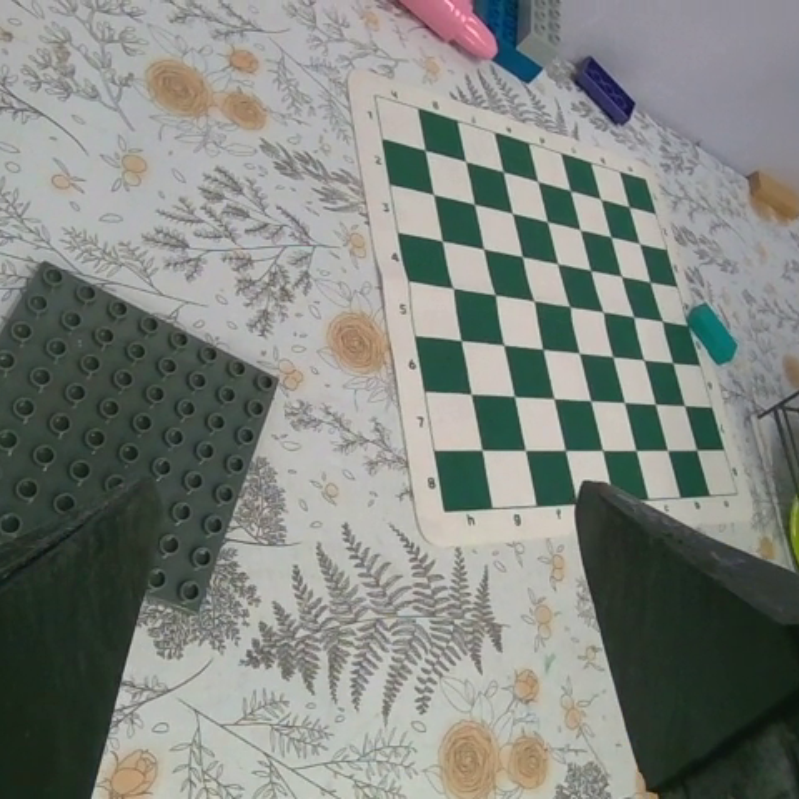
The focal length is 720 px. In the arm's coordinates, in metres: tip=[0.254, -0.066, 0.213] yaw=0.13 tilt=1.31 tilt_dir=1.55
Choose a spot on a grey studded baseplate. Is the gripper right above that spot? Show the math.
Grey studded baseplate: at (107, 400)
Going straight down, the gripper lands at: (129, 606)
Offset right in the picture ~ -0.024 m
Offset up in the picture ~ 0.089 m
Picture right, in the arm's axes = (cos(yaw), sin(yaw)) = (cos(0.13), sin(0.13)) = (0.992, 0.130)
Picture up, in the arm's axes = (-sin(yaw), cos(yaw)) = (-0.130, 0.992)
Move = offset right * picture right + offset up * picture up = -0.024 * (0.992, 0.130) + 0.089 * (-0.130, 0.992) = (-0.035, 0.085) m
New position = tip + move = (0.254, -0.066) + (-0.035, 0.085) = (0.219, 0.019) m
Distance to move = sqrt((-0.035)**2 + 0.085**2) = 0.092 m
Lined up (within 0.02 m)? 0.092 >= 0.02, so no
